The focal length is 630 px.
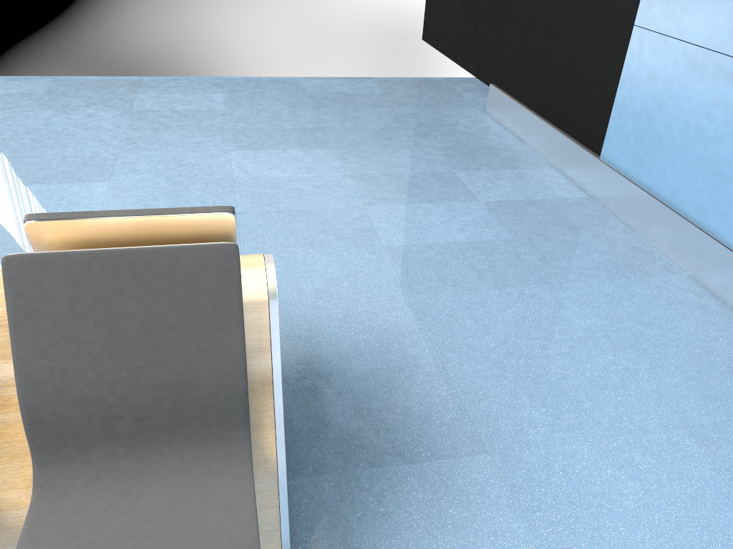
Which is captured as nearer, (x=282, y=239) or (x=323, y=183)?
(x=282, y=239)

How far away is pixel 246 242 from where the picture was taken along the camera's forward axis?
330cm

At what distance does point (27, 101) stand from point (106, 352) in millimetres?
4601

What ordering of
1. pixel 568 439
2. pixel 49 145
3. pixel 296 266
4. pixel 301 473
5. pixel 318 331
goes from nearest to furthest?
1. pixel 301 473
2. pixel 568 439
3. pixel 318 331
4. pixel 296 266
5. pixel 49 145

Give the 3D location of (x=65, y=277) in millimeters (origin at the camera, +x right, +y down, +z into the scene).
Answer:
(-645, 7, 1360)

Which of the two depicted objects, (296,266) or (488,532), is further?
(296,266)

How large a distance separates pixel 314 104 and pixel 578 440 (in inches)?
160

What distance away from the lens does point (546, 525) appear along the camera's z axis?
6.21ft

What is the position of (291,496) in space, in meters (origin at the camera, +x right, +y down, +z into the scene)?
(-0.23, 0.68, 1.93)

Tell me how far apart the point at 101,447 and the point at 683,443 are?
74.5 inches

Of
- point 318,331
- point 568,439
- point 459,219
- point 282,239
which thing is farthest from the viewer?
point 459,219

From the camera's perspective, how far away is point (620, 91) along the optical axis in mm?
3784

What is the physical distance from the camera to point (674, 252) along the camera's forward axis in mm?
3372

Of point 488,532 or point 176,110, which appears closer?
point 488,532

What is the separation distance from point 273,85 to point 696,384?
15.3ft

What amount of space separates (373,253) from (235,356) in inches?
73.5

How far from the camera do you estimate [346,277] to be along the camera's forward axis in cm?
306

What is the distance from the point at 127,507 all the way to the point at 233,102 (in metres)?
4.52

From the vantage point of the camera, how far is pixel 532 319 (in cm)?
283

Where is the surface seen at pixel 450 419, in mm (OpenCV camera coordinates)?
(300, 516, 2261)

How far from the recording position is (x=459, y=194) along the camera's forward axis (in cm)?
400

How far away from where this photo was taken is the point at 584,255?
11.1 feet

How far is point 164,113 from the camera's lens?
5.07 m
